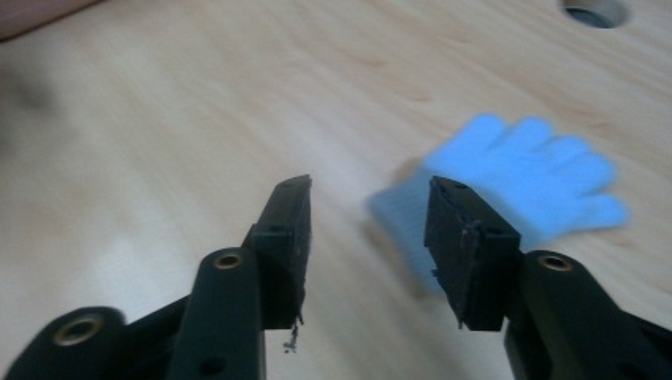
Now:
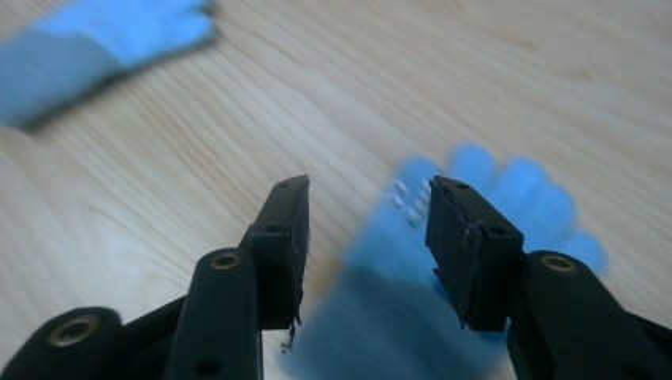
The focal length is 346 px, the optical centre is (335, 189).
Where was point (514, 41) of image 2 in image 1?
[609, 238]
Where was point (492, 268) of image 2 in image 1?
on the gripper
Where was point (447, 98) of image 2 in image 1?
hidden
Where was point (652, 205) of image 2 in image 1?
out of view
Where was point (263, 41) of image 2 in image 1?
[333, 207]
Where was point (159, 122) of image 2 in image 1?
hidden
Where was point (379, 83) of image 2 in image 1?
hidden
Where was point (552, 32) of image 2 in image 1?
[653, 230]
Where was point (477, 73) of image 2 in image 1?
hidden
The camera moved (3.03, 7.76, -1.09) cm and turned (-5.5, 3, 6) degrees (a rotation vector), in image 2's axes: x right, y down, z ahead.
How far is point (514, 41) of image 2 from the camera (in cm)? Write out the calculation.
Same point in image 1: (609, 238)
Lens distortion: small
Corrected for the turn = (609, 238) rotated by (5.5, -3, -6) degrees = (581, 177)
Disparity in y = 177 − 41 = 136 px
Pixels from centre = 177 − 189 = -12 px
Depth = (focal length × move down − pixels from centre × move ahead) ÷ disparity = (346 × 7.76 − (-12) × (-1.09)) ÷ 136 = (2684.96 − 13.08) ÷ 136 = 2671.88 ÷ 136 = 19.6 cm
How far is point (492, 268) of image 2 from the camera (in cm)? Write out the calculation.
Same point in image 1: it moves with the camera, so can't triangulate
Depth ≈ 7.0 cm
